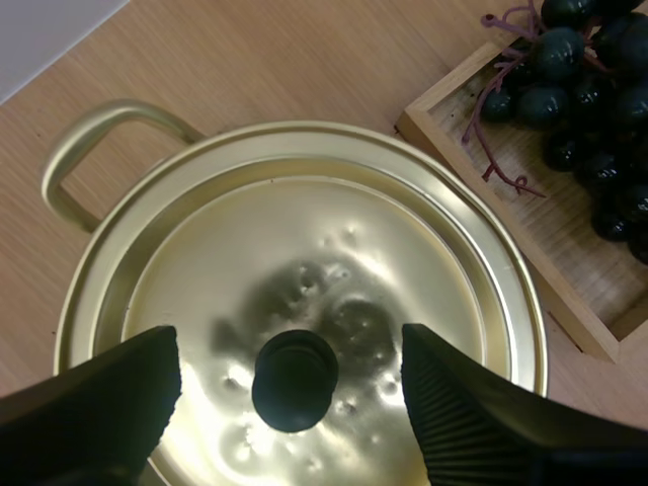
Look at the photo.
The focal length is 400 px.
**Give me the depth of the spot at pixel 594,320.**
7.4 in

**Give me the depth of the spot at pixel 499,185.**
8.1 in

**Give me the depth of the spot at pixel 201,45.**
8.6 in

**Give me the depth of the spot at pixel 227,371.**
5.3 in

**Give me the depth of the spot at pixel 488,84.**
7.4 in

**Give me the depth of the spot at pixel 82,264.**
5.2 in

